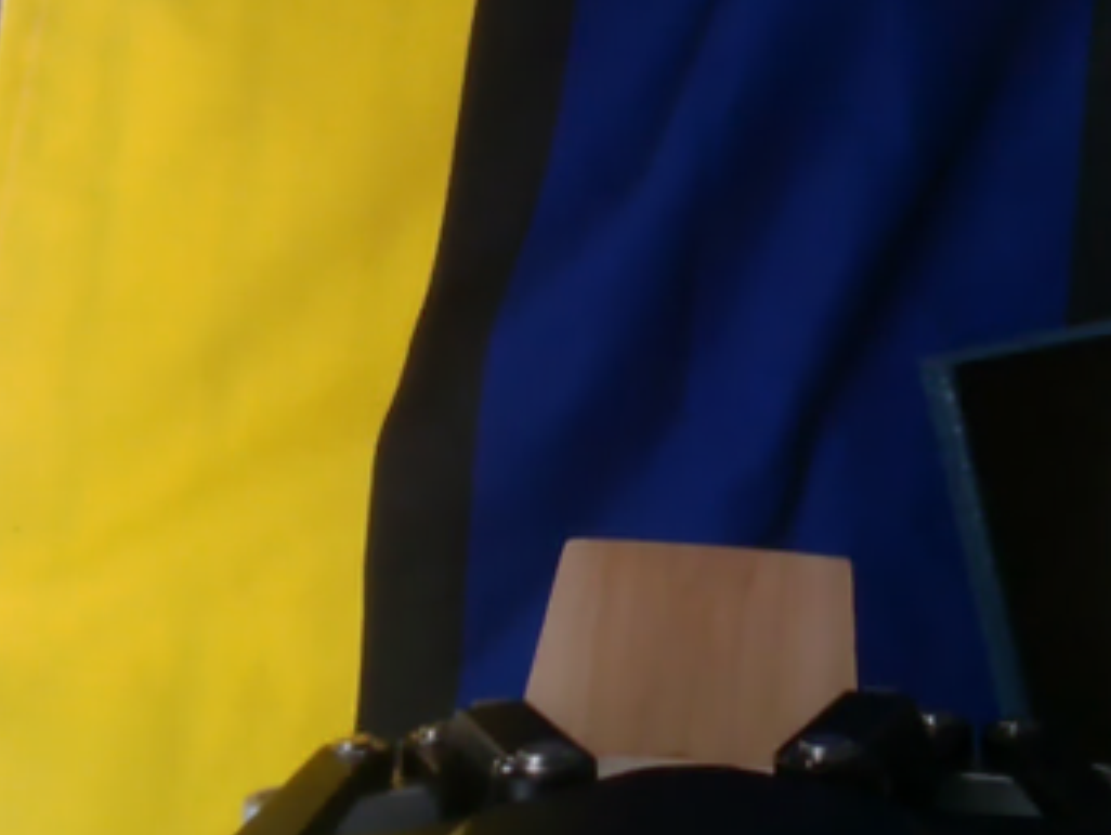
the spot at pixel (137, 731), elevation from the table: 0 millimeters
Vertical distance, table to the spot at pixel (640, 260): 16 millimeters
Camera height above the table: 384 millimeters
